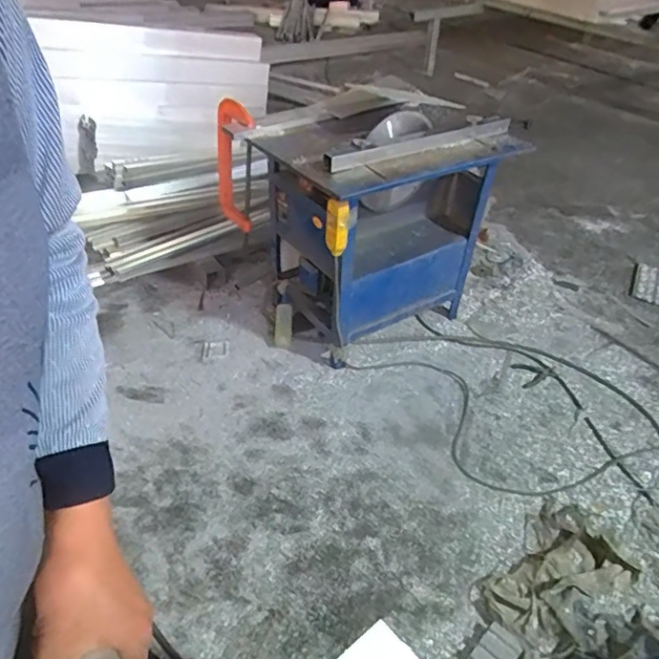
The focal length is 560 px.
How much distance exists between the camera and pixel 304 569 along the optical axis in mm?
1251

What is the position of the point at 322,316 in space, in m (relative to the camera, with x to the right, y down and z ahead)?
(-0.022, -0.039, 1.700)

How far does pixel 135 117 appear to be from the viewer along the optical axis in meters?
2.277

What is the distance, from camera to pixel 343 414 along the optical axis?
1.593m

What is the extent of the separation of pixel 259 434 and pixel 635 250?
1.574m

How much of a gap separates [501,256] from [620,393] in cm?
64.9

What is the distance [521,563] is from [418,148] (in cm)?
102.2

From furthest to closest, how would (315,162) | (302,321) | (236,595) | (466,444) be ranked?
(302,321)
(466,444)
(315,162)
(236,595)

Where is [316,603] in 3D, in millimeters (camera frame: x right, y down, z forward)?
(-28, 588, 1201)

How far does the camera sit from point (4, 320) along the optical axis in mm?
240

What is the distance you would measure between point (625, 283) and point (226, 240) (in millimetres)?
1464

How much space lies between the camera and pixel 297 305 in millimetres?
1771

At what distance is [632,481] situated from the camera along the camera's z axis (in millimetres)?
1449

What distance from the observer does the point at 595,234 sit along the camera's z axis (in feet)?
7.226

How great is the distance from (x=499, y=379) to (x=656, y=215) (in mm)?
1233

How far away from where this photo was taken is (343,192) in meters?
1.300

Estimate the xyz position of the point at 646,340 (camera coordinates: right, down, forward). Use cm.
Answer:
(100.4, 3.5, 181.7)

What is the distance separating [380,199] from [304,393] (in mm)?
588

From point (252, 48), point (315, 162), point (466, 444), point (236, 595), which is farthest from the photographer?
point (252, 48)

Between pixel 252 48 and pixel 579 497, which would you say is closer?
pixel 579 497

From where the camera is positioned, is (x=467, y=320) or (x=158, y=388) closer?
(x=158, y=388)

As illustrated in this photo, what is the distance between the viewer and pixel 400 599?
1.215 metres
